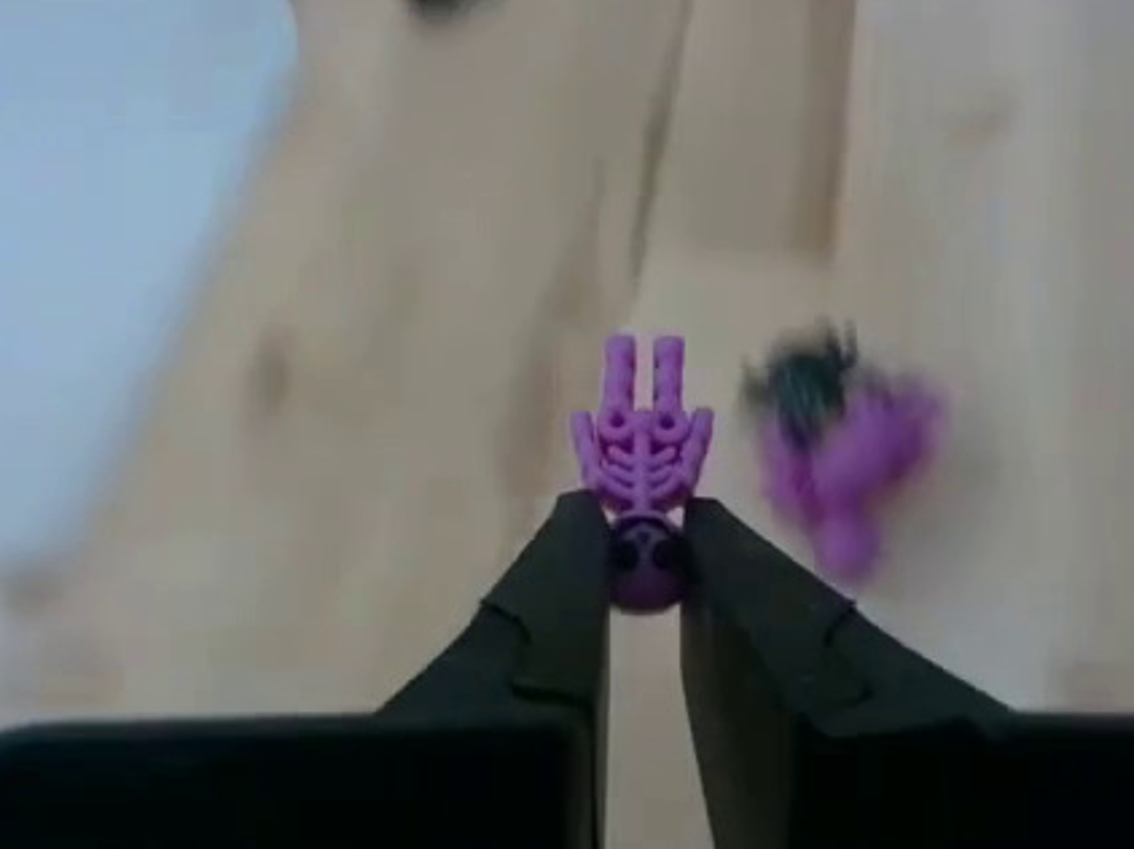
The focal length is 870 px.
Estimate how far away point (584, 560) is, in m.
0.086
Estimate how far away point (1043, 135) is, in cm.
19.9
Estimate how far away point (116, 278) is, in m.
0.226
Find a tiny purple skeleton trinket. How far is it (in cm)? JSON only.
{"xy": [643, 447], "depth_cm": 10.8}
